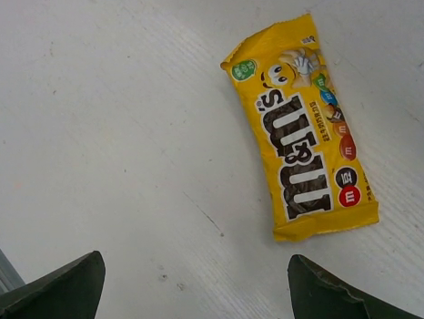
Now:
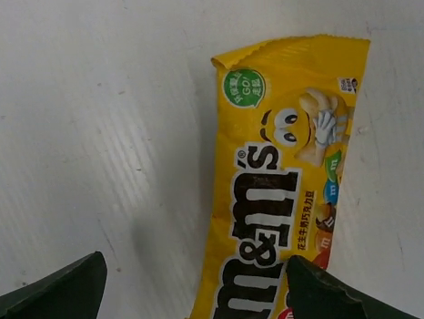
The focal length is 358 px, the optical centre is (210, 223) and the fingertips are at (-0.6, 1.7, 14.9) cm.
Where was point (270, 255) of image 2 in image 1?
[307, 154]
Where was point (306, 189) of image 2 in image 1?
[308, 102]
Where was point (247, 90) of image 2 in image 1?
[245, 69]
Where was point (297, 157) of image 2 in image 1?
[292, 87]
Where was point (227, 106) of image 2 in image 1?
[239, 83]
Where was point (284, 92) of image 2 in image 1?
[267, 59]
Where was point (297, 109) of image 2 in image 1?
[279, 63]
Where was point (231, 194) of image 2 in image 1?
[265, 131]
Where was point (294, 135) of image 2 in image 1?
[284, 76]
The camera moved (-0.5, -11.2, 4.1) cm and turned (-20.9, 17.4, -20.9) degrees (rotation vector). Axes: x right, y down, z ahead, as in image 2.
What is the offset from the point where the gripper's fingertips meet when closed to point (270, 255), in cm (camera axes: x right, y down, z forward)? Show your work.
Match in image 1: (307, 154)
Lens distortion: small
Without the rotation = (307, 154) rotated by (20.9, -17.4, 20.9) degrees = (247, 36)
Disparity in y = 36 - 255 = -219 px
Pixels from centre = 36 - 223 = -187 px
Depth = (focal length * move down - pixels from centre * move ahead) / disparity = (358 * (-11.2) - (-187) * 4.1) / (-219) = (-4009.6 - (-766.7)) / (-219) = -3242.9 / (-219) = 14.8 cm
Right of the camera = (x - centre x) * depth / focal length = (270 - 210) * 14.8 / 358 = 2.5 cm
Down from the camera = (y - centre y) * depth / focal length = (255 - 223) * 14.8 / 358 = 1.3 cm
From the fingertips = (right, down, depth) - fingertips = (2.5, 1.3, 14.8) - (-0.6, 1.7, 14.9) = (3.1, -0.4, -0.1) cm
Is that point where the fingertips would close? maybe
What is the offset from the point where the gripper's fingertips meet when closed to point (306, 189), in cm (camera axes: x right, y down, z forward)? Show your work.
Match in image 1: (308, 102)
Lens distortion: small
Without the rotation = (308, 102) rotated by (20.9, -17.4, 20.9) degrees = (273, -24)
Disparity in y = -24 - 189 = -213 px
Pixels from centre = -24 - 223 = -247 px
Depth = (focal length * move down - pixels from centre * move ahead) / disparity = (358 * (-11.2) - (-247) * 4.1) / (-213) = (-4009.6 - (-1012.7)) / (-213) = -2996.9 / (-213) = 14.1 cm
Right of the camera = (x - centre x) * depth / focal length = (306 - 210) * 14.1 / 358 = 3.8 cm
Down from the camera = (y - centre y) * depth / focal length = (189 - 223) * 14.1 / 358 = -1.3 cm
From the fingertips = (right, down, depth) - fingertips = (3.8, -1.3, 14.1) - (-0.6, 1.7, 14.9) = (4.4, -3.0, -0.8) cm
Is that point where the fingertips would close? no
